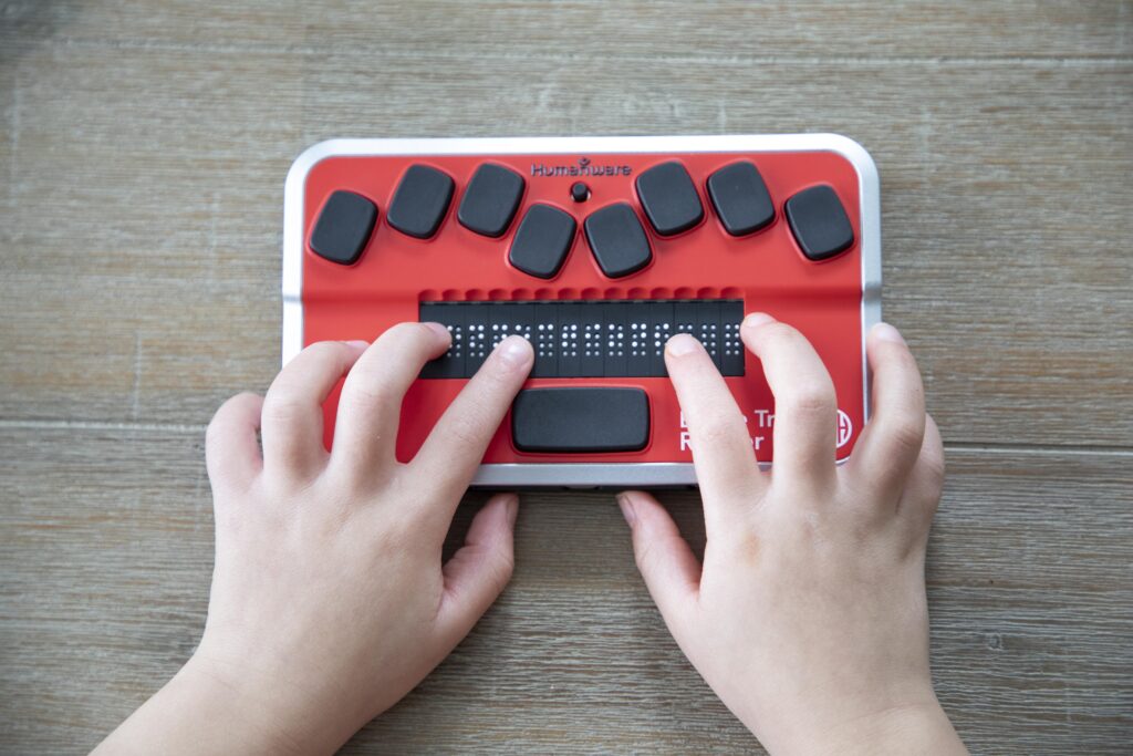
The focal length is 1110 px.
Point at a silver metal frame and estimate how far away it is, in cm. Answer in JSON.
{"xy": [595, 147], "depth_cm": 32.0}
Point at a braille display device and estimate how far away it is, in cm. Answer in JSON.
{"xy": [586, 279], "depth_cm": 31.3}
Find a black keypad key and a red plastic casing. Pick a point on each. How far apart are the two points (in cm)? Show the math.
Black keypad key: pixel (580, 420), depth ≈ 30.7 cm
Red plastic casing: pixel (579, 278), depth ≈ 31.4 cm
Gap across the image ≈ 4.0 cm
Depth gap = 31.4 − 30.7 = 0.7 cm
Total distance = √(gap across the image² + depth gap²) = √(4.0² + 0.7²) = 4.1 cm
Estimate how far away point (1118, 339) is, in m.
0.326
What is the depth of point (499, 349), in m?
0.306
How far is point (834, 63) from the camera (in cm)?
33.8
